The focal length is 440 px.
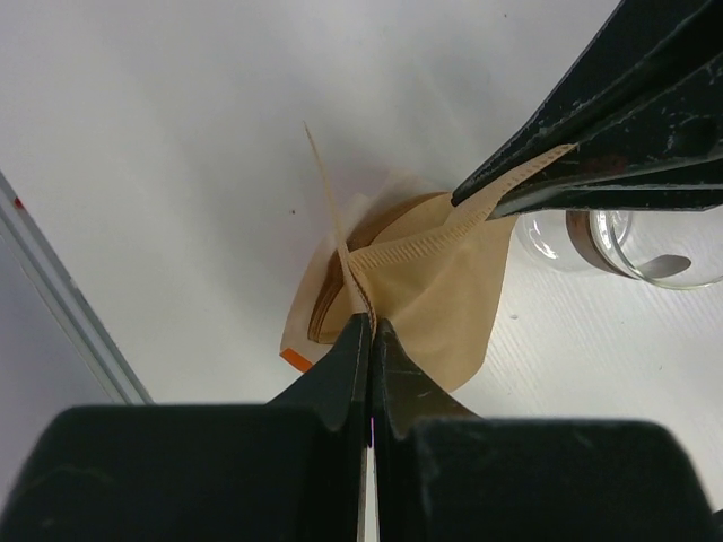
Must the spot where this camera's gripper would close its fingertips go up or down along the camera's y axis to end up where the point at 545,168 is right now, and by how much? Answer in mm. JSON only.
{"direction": "up", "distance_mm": 47}

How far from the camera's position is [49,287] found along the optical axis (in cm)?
39.5

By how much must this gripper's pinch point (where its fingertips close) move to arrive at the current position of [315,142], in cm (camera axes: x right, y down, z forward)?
(-4.0, -11.8, 19.0)

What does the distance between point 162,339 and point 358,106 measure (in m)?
0.247

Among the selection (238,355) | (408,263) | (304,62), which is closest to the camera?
(408,263)

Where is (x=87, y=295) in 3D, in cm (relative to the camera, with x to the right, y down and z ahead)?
(-23.5, 2.0, 36.8)

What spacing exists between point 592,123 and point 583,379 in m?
0.291

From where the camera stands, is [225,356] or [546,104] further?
[225,356]

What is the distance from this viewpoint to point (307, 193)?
1.128 ft

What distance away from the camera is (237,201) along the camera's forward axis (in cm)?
34.8

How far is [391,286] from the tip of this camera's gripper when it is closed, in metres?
0.016

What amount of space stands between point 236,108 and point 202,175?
0.058 m

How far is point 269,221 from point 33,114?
211 mm

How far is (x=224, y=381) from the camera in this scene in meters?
0.367

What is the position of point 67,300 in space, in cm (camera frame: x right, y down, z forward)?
(-26.8, 2.6, 39.0)

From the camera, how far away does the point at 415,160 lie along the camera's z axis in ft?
1.100

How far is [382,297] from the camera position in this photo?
147 millimetres

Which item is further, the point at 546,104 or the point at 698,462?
the point at 698,462

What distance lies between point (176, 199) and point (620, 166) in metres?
0.330

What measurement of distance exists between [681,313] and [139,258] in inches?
16.95

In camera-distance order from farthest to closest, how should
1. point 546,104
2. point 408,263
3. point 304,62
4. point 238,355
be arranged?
point 238,355 → point 304,62 → point 408,263 → point 546,104

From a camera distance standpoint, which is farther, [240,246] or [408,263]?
[240,246]

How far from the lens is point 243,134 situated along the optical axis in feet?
1.122

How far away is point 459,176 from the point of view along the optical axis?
33.4 cm

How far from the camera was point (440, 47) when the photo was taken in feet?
1.065

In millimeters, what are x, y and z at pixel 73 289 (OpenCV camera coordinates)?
(-253, 15, 376)

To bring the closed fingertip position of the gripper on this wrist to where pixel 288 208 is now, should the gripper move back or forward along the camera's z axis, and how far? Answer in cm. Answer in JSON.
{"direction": "forward", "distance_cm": 19.7}
